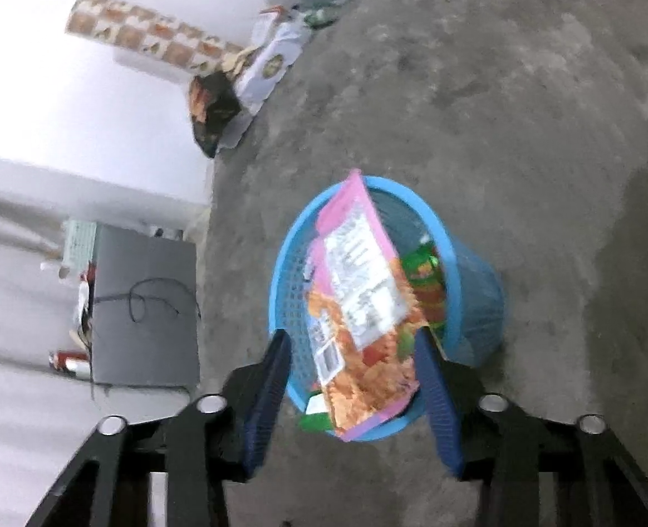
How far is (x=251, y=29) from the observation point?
3.530ft

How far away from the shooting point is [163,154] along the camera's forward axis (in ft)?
4.047

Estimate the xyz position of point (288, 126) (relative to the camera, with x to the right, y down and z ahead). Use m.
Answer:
(-0.106, -0.391, 0.926)

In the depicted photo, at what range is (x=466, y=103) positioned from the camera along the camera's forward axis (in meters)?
0.492

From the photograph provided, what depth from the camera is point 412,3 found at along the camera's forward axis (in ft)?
2.024

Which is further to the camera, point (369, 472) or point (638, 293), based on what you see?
point (369, 472)

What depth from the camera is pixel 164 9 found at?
2.975 feet

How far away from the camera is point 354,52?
75.0 cm

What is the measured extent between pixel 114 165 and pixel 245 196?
1.841 ft

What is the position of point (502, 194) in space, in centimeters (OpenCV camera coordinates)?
(25.1, -9.8, 43.2)

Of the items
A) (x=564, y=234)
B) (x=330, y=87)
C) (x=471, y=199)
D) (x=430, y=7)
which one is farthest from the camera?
(x=330, y=87)

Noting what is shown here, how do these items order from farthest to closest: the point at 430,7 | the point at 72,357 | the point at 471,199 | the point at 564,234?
the point at 72,357 → the point at 430,7 → the point at 471,199 → the point at 564,234

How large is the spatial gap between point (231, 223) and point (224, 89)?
0.453m

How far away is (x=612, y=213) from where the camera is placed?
30.6cm

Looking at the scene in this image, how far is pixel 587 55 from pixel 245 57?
3.487 ft

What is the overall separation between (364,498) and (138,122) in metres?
1.462

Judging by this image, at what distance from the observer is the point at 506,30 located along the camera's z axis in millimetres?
431

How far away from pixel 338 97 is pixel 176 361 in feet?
3.357

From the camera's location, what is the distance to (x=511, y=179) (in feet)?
1.385

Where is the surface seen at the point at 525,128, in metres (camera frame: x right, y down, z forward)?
(0.289, -0.197, 0.409)

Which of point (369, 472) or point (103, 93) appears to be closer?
point (369, 472)

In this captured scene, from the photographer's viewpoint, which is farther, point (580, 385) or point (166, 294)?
point (166, 294)

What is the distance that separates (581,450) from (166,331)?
1.284m
